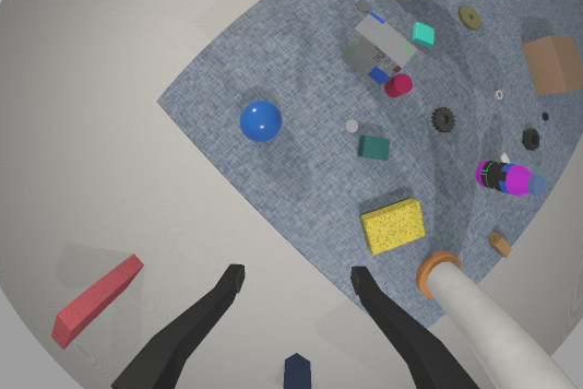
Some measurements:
Query: Which way should the end effector shift to line up with the block near <373, 148>, left or right?
Result: Right
Query: What is the full left/right, up/down, forward/back move of the jaws toward the ball near <261, 121>?
Result: 4.5 centimeters to the left / 10.4 centimeters up / 16.1 centimeters forward
Query: what in-plane offset gets the end effector aligned with the cylinder near <399, 85> in the wrist cam view
Result: 13.2 centimeters to the right / 15.8 centimeters up
Query: Q: fingertip offset to the gear near <439, 122> in gripper frame?
Result: 21.4 centimeters to the right / 11.6 centimeters up / 20.7 centimeters forward
Query: How far in front of the end effector tip, along its axis, is the coin near <352, 126>?
Result: 21.6 centimeters
